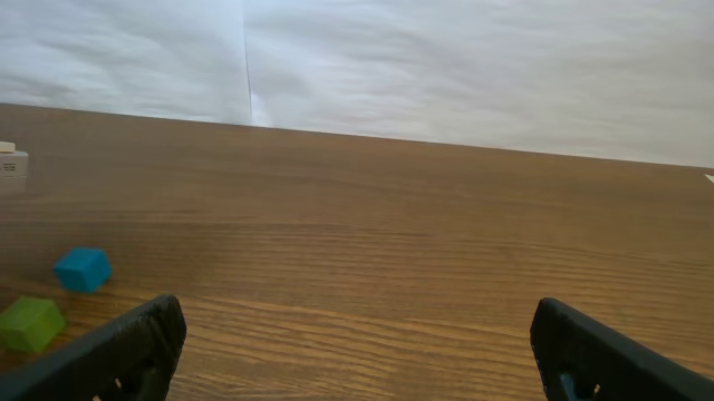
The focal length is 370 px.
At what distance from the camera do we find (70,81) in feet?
2.06

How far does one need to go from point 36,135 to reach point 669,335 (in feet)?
2.72

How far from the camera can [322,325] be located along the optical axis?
0.30m

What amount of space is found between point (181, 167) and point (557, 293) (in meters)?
0.48

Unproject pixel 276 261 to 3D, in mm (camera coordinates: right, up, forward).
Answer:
(-77, -56, 359)

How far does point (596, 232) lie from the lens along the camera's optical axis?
438mm

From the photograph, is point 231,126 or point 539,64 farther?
point 231,126

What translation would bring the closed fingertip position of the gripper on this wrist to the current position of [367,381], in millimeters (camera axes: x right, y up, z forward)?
(9, -97, 162)

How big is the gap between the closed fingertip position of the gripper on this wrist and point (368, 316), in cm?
22.1

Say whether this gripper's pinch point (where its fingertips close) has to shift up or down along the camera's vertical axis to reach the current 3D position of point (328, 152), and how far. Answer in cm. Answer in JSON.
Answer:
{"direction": "up", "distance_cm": 11.2}

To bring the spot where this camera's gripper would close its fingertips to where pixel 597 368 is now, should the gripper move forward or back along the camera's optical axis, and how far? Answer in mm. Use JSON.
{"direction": "back", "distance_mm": 28}

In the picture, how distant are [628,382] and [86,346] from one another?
0.332ft

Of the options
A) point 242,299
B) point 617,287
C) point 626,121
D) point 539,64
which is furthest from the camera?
point 626,121

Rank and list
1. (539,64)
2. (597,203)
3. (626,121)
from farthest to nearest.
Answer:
(626,121), (539,64), (597,203)

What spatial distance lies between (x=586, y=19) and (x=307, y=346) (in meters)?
0.56

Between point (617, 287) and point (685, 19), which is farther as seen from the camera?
point (685, 19)

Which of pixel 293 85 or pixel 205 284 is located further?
pixel 293 85

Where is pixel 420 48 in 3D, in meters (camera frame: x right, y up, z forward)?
(0.097, 0.234, 0.545)

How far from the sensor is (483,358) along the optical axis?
283 mm

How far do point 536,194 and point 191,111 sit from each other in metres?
0.57

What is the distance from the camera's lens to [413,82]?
1.884 feet

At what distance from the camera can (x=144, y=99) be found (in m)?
0.64

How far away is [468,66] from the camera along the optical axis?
552 millimetres

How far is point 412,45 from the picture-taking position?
543mm

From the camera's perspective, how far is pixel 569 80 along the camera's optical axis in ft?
1.81

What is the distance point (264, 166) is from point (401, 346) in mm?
330

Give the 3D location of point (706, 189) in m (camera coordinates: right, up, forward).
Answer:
(0.532, 0.022, 0.549)
